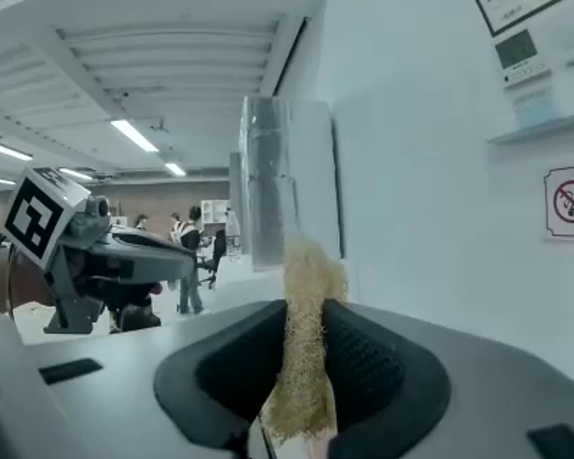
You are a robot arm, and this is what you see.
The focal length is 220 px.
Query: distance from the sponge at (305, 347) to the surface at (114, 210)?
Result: Roughly 6.766 m
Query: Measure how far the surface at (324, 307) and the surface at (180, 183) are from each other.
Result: Roughly 6.094 m
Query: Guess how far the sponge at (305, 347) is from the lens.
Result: Roughly 0.107 m
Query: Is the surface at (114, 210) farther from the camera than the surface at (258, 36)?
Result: Yep
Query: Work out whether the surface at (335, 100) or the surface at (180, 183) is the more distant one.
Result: The surface at (180, 183)
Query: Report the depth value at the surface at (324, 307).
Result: Roughly 0.103 m
